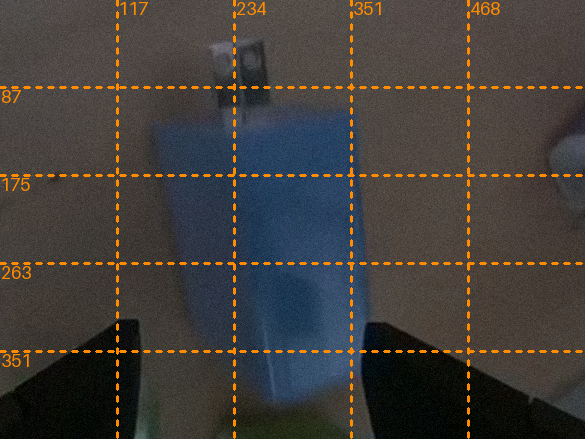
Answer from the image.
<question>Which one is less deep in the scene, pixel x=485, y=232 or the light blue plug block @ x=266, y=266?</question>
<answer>The light blue plug block @ x=266, y=266 is closer to the camera.</answer>
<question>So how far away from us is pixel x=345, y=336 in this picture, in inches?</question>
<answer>It's 5.1 in away.</answer>
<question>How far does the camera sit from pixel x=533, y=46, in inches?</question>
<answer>Maybe 8.0 in.</answer>
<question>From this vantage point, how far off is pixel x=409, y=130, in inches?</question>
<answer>Around 7.2 in.</answer>
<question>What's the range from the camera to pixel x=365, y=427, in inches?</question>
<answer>Somewhere near 7.8 in.</answer>
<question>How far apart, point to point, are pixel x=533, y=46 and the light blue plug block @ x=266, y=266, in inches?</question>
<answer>Approximately 5.3 in.</answer>
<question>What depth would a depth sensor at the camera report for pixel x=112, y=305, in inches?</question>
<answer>Approximately 5.7 in.</answer>
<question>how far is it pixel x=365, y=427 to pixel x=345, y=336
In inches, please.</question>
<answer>Best guess: 3.2 in.</answer>
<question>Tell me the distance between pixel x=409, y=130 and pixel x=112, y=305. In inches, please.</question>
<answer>It's about 4.0 in.</answer>
